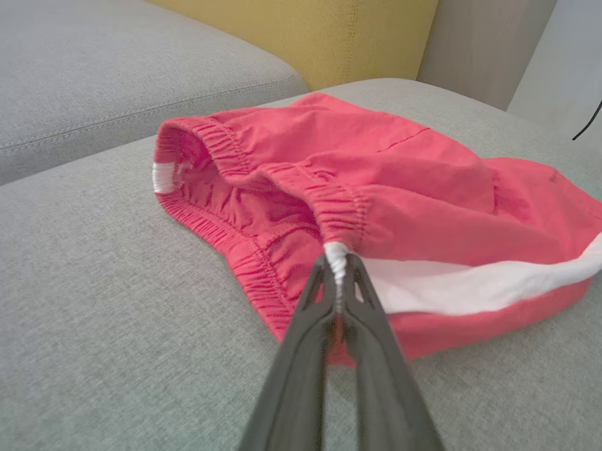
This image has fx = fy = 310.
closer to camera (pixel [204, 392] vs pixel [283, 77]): pixel [204, 392]
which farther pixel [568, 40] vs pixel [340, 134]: pixel [568, 40]
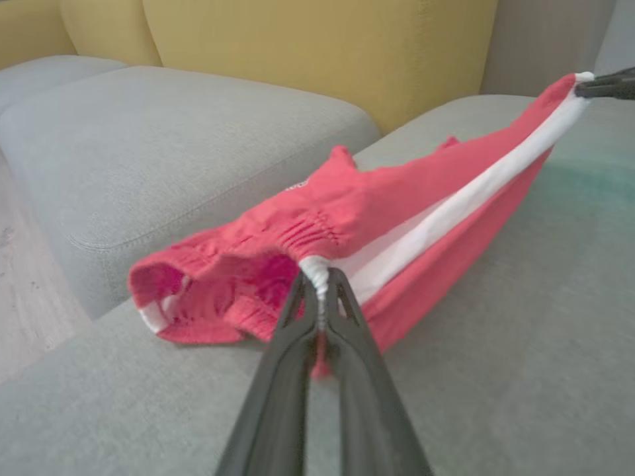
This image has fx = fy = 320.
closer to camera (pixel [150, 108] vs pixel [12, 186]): pixel [150, 108]
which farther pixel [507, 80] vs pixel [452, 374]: pixel [507, 80]
